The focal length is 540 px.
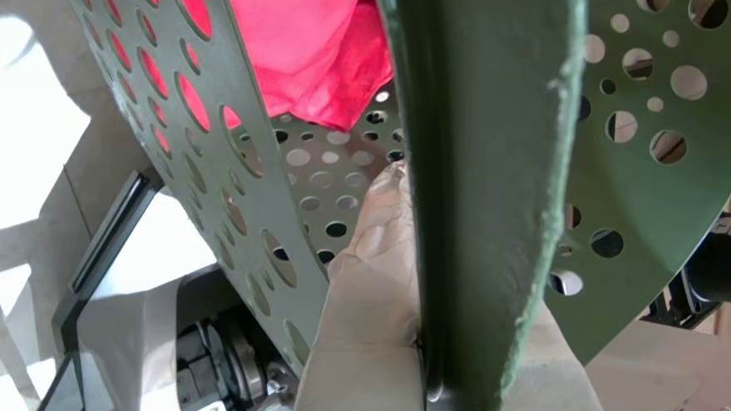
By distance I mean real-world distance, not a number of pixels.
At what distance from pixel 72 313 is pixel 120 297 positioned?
0.040 m

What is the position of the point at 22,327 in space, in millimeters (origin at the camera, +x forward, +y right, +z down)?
(659, -420, 150)

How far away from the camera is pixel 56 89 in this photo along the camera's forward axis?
2.064 feet

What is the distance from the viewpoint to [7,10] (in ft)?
1.917

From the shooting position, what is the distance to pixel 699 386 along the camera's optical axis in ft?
1.060

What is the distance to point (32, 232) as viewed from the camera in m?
0.645

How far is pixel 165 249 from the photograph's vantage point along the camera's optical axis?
1.646 feet

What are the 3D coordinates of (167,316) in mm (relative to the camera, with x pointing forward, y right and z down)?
(520, -191, 107)

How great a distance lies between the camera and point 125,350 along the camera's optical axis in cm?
50.5

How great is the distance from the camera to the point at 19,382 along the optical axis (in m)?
0.672

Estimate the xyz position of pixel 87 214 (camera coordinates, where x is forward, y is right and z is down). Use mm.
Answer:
(673, -345, 11)

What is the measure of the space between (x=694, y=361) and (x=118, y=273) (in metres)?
0.459

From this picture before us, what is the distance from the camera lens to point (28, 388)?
2.224 ft

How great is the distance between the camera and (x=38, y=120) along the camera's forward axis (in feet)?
2.055
